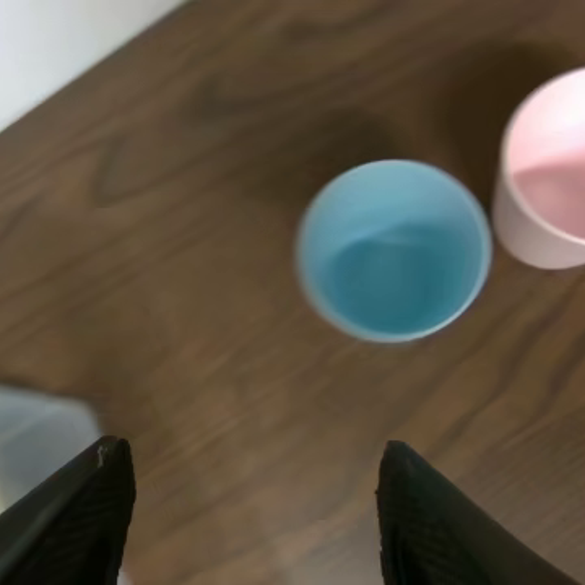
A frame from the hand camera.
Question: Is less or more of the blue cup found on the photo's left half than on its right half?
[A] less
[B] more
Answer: A

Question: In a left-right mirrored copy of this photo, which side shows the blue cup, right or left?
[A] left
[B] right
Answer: A

